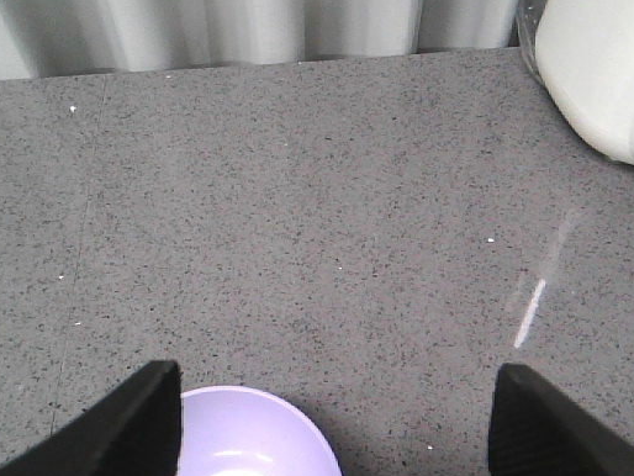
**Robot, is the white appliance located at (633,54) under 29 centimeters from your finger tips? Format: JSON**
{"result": false}

